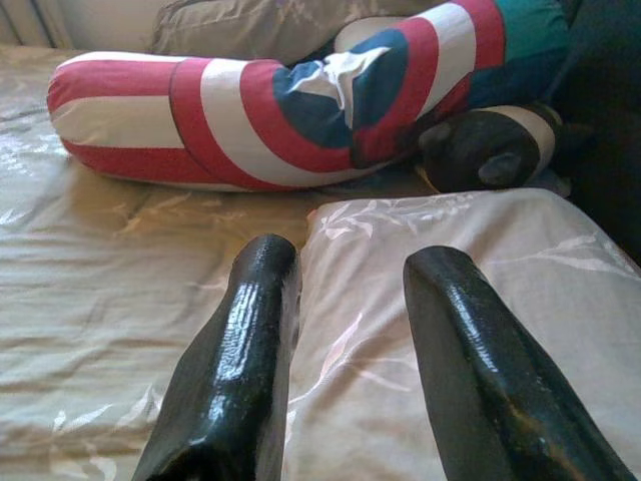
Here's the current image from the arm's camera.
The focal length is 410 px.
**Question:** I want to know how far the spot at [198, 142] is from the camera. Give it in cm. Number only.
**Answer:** 57.9

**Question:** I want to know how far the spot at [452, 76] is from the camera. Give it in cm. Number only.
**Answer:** 59.0

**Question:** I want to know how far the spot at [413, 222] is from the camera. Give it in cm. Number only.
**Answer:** 49.1

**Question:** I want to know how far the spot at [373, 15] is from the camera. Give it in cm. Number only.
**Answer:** 96.7

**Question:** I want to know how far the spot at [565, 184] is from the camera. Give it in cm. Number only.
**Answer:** 73.4

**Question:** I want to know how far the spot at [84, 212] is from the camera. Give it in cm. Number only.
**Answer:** 61.7

